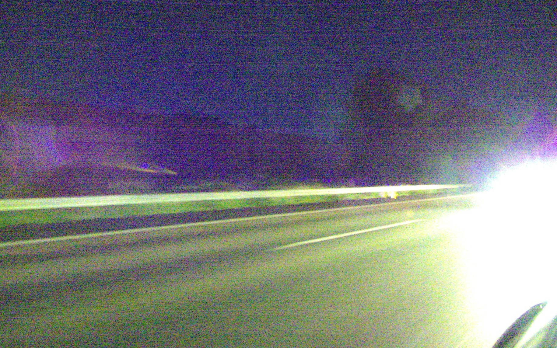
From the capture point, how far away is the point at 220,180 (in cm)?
1893

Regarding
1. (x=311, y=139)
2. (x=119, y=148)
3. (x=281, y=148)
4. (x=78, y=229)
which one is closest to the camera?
(x=78, y=229)

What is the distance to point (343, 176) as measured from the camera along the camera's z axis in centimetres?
2704

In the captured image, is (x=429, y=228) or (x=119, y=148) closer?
(x=429, y=228)

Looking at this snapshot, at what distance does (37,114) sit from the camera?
13.7m

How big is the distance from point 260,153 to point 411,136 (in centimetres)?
1469

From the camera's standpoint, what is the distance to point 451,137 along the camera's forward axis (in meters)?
41.8

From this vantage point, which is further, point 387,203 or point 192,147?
point 192,147

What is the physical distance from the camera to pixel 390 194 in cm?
2313

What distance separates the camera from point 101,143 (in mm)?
15426

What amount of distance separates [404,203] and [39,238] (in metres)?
15.8

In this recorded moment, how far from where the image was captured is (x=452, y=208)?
1378cm

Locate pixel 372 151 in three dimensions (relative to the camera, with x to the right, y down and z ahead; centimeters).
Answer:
(958, -218, 3070)

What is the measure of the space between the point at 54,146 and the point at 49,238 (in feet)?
29.9

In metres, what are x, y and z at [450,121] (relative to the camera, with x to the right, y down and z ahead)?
(24.77, -7.30, 43.59)

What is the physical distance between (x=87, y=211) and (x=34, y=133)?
6170mm

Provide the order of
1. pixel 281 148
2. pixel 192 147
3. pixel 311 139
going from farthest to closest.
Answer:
pixel 311 139 > pixel 281 148 > pixel 192 147

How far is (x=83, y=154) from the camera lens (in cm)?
1489

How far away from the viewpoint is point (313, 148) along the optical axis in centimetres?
2558

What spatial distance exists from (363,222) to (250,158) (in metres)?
12.9

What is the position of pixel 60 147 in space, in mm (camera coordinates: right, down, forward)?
(-10344, -1231, 14320)

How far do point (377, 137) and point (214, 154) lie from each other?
58.2 ft

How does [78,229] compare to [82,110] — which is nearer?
[78,229]
